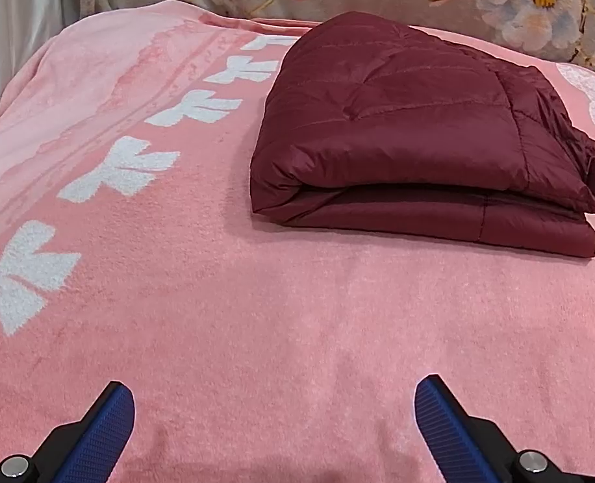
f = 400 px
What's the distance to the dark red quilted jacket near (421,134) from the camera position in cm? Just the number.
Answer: 22.5
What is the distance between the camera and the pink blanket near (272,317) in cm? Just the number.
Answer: 20.6
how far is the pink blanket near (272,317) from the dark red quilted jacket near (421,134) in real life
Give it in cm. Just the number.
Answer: 13.7
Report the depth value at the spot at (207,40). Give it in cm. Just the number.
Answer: 63.1
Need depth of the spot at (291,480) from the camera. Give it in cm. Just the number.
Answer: 13.8
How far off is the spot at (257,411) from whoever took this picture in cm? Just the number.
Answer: 16.3
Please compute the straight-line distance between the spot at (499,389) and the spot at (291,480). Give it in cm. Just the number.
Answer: 10.6
